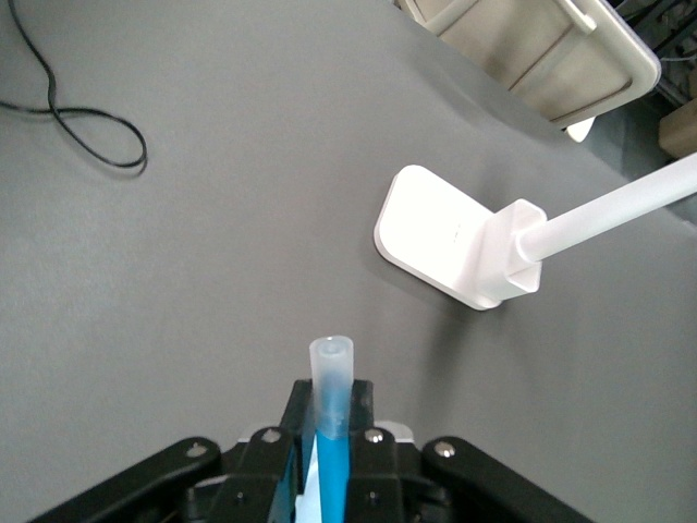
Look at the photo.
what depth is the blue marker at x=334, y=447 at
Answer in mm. 153
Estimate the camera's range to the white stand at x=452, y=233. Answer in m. 0.467
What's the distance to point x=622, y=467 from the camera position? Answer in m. 0.504
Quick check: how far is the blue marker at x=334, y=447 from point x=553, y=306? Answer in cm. 45.8
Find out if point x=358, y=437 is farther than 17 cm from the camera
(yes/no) no
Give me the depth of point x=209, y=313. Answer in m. 0.347
